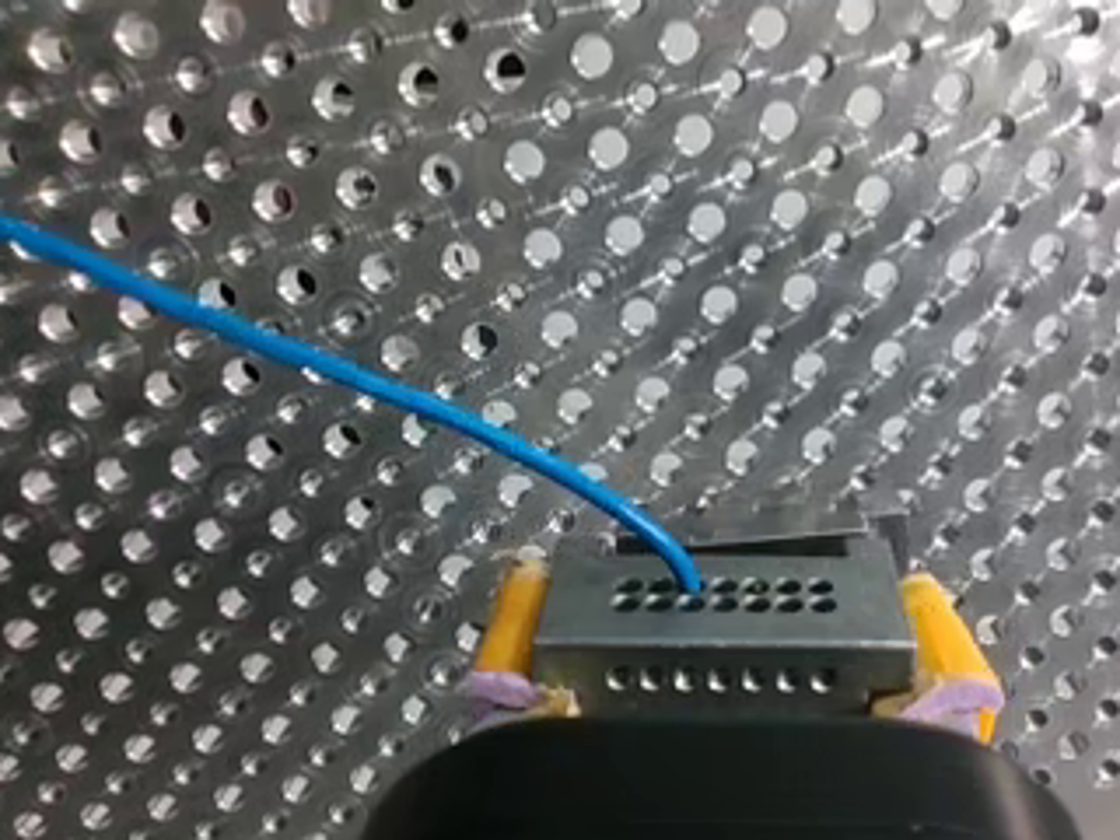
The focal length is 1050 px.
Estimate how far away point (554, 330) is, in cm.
26.1
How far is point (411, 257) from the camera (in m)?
0.254
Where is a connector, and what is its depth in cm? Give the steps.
Location: (726, 614)
Edge pixels: (524, 643), (905, 612)
Span in pixels = √((905 - 524)² + (643 - 612)²) = 382 px
True span ≈ 4.4 cm
Depth = focal length × true span / span in pixels = 1050 × 4.4 / 382 = 12.1 cm
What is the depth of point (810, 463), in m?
0.272
